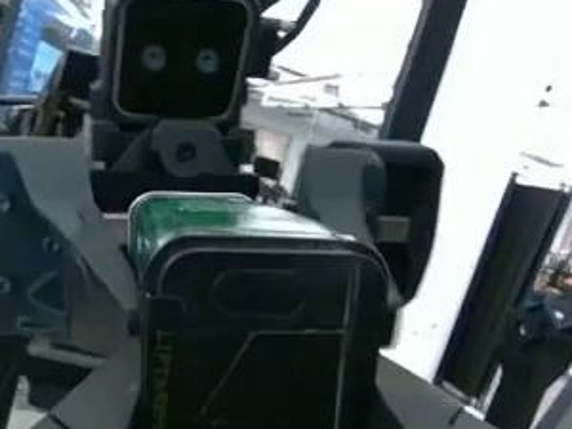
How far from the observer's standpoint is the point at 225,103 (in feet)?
0.728

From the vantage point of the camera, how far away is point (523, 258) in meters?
4.606

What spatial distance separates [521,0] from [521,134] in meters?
0.915

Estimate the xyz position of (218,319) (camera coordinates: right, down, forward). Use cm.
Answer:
(-0.9, 1.3, 7.8)

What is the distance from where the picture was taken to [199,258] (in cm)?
7.6

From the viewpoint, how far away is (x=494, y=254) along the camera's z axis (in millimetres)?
4771

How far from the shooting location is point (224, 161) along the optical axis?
217 millimetres

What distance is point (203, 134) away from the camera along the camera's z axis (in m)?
0.216

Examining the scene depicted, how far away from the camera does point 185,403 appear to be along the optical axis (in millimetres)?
79

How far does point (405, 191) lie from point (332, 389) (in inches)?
6.06

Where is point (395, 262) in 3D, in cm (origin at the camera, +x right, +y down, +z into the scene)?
(3.9, 1.8, 23.7)

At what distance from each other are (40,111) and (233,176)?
14.9 cm

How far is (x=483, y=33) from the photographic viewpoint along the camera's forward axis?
4.754 m

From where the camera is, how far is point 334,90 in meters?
4.368

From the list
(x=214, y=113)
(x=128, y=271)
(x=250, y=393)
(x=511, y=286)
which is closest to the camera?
(x=250, y=393)

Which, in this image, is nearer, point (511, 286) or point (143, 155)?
point (143, 155)

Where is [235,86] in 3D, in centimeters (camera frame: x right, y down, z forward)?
(-1.9, -4.5, 22.0)

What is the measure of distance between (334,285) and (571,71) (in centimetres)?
512.7

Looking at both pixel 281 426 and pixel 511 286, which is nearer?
pixel 281 426

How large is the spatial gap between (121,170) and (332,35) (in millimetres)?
4250

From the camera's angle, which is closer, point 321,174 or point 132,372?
point 132,372

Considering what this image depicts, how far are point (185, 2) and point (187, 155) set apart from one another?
0.163 feet

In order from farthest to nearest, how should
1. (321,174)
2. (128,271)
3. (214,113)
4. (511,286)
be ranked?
(511,286)
(214,113)
(321,174)
(128,271)
